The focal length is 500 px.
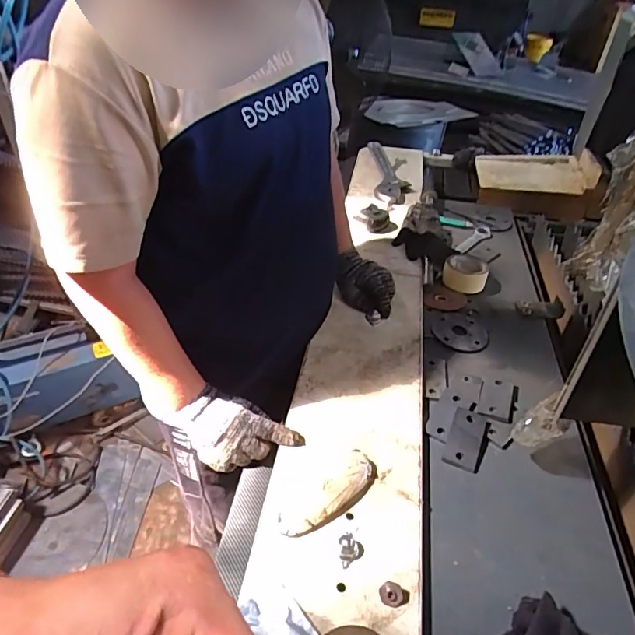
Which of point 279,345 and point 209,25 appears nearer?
point 209,25

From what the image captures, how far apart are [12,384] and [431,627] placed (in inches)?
61.68

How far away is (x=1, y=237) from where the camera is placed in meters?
2.061

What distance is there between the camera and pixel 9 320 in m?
2.089

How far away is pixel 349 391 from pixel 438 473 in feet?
0.623

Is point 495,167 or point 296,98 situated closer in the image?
point 296,98

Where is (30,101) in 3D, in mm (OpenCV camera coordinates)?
(-319, -240, 555)

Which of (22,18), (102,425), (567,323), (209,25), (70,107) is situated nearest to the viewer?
(70,107)

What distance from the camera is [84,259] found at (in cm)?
59.3

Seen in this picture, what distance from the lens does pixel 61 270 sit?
624 mm

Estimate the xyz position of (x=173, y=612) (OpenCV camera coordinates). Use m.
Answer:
(-0.046, 0.095, 0.160)

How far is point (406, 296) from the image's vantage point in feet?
3.416

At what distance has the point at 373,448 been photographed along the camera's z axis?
72.7 centimetres

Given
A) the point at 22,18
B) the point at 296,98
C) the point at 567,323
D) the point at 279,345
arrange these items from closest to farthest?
the point at 296,98, the point at 279,345, the point at 567,323, the point at 22,18

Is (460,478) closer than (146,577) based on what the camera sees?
No

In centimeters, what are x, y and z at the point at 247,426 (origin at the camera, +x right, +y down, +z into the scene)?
(-10.3, 16.1, 73.5)

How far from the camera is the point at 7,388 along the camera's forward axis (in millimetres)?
1631

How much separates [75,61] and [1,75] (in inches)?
49.61

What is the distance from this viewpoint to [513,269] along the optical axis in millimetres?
1263

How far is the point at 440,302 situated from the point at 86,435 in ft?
4.653

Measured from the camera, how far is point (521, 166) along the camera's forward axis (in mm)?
1634

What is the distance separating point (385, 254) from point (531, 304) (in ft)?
1.122

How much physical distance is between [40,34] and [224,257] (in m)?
0.315
